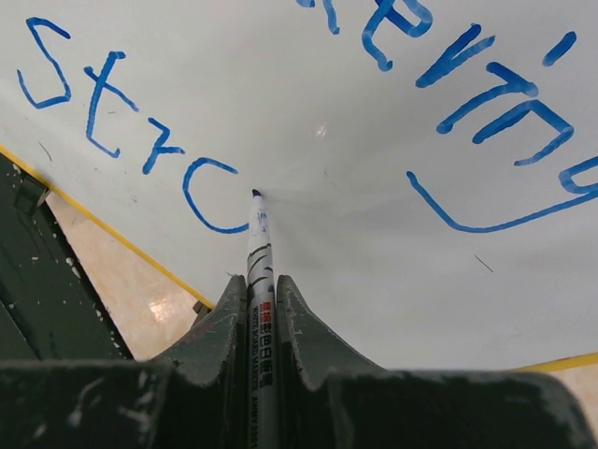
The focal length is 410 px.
tool tip to the board @ 444,130 along axis	3.2cm.
the board @ 444,130 L/R	Right.
the marker @ 264,427 distance to camera	8.5cm.
